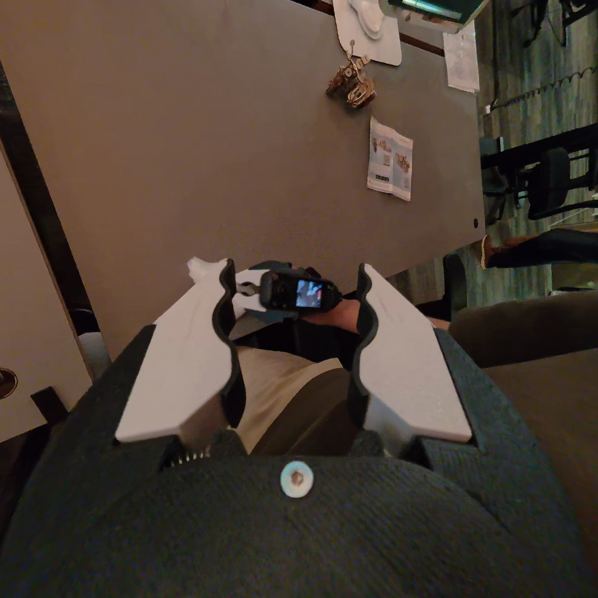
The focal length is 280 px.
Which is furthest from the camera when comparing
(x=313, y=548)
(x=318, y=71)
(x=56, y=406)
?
(x=318, y=71)

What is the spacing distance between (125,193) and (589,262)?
283.3cm

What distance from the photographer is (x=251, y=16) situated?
0.459 m

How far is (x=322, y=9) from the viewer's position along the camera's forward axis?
56.1 centimetres

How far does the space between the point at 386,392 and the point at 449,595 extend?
3.6cm

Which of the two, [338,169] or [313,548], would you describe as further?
[338,169]

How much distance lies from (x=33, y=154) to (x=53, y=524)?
1.472ft

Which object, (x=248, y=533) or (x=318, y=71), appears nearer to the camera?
(x=248, y=533)

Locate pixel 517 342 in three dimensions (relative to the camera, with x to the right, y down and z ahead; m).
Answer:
(0.252, 0.047, 0.316)

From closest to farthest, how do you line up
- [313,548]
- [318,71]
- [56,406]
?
[313,548] → [56,406] → [318,71]

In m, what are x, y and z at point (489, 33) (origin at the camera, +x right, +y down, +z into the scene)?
(1.739, -2.424, 2.406)

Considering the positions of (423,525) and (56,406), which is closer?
(423,525)

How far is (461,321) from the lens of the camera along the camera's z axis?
0.372 m

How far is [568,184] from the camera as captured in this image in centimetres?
205.9

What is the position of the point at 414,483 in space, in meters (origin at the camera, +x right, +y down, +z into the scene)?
(0.021, 0.033, 0.051)

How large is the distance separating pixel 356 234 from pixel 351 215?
0.151 ft

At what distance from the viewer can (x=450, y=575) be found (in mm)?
41

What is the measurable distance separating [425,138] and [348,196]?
1.230ft

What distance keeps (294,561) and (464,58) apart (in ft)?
4.220

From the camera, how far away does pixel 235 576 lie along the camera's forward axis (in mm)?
41

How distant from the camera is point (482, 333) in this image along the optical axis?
0.345m

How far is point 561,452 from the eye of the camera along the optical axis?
6.49 inches

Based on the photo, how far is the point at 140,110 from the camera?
0.380 metres
